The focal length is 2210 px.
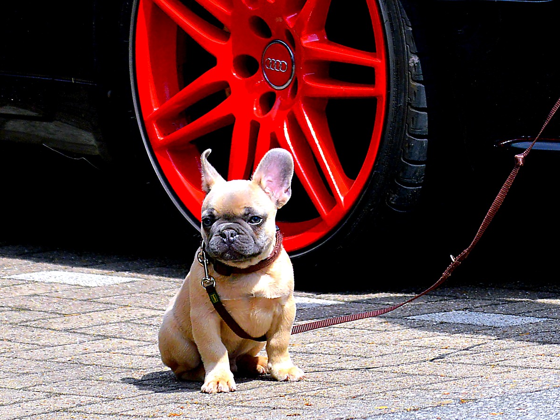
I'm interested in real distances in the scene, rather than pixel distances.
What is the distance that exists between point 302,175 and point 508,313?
120 centimetres

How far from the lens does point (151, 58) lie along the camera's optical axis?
30.3 ft

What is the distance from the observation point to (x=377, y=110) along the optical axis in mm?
7852

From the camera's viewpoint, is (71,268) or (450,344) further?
(71,268)

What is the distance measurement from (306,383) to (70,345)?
132 centimetres

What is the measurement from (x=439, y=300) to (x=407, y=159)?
0.64 meters

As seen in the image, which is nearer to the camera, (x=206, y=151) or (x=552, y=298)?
(x=206, y=151)

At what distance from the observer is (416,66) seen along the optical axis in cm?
762

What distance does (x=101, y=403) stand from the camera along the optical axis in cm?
576

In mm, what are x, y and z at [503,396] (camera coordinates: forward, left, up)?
(5497, -557, -464)

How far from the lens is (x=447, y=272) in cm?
697

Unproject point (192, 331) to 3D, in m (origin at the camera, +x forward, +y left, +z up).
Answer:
(6.08, 0.24, -0.34)

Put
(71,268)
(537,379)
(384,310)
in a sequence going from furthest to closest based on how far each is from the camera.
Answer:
(71,268) → (384,310) → (537,379)

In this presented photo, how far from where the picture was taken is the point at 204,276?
237 inches

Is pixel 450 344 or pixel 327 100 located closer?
pixel 450 344

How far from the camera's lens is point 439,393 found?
18.5 feet

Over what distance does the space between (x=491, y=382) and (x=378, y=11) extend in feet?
7.20

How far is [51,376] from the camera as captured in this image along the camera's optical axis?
252 inches

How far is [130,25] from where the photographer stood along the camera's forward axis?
30.1 ft

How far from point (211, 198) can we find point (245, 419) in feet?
2.83

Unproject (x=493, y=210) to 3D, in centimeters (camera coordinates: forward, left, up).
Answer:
(684, -66, 0)

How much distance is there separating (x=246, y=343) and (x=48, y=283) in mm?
2960

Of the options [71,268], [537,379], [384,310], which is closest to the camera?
[537,379]
